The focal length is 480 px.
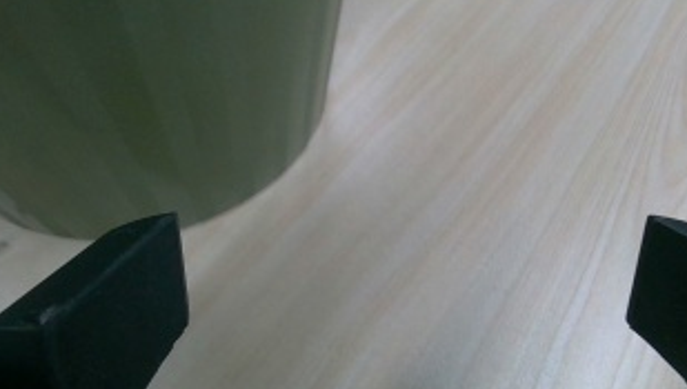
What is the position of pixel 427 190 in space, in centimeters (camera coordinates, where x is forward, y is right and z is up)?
(20.6, 3.6, 0.2)

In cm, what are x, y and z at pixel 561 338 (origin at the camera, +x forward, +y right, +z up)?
(17.4, 8.1, -5.3)

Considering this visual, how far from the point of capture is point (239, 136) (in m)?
0.164

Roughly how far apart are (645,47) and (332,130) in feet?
0.615

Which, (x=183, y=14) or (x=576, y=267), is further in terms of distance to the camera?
(x=576, y=267)

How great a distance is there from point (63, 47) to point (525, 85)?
0.205 m

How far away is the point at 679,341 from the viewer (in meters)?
0.078

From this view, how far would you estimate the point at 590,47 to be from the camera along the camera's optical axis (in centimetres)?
26.0

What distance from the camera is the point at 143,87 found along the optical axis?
0.415 feet

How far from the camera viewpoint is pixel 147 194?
0.164 m

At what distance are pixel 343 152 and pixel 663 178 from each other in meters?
0.148

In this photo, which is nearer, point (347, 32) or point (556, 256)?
point (556, 256)

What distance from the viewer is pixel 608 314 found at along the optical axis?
18.0 cm

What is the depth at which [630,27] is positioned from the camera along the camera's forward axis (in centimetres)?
27.2

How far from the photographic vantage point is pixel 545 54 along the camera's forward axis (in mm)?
255

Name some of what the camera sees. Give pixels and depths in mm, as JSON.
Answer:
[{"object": "round olive-green plastic bin", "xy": [118, 67], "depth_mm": 118}]

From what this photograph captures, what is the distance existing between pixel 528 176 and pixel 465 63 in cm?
7.3

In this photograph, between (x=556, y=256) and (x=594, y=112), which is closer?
(x=556, y=256)
